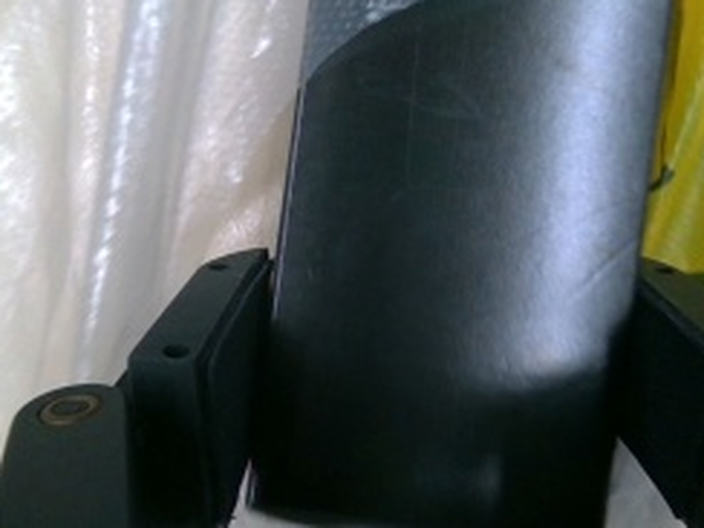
(1) Quick one: depth of the box at 457,240? Measure in centimeters. Digits only.
Solution: 8.7
(2) Now determine: point 437,431 or point 70,373, which is farther from the camera?
Solution: point 70,373
(3) Depth to point 587,295, please. Measure in centimeters. Digits only.
Solution: 8.7
(4) How far does the camera sit from point 561,108? Measure in centimeters. Digits only.
Solution: 8.7
(5) Is point 180,422 more than 11cm from where the picture was taken? True or false?
Solution: false
(6) What's the z-distance of point 486,494 from the camera? Measure in centimeters. Digits only.
Solution: 8.4
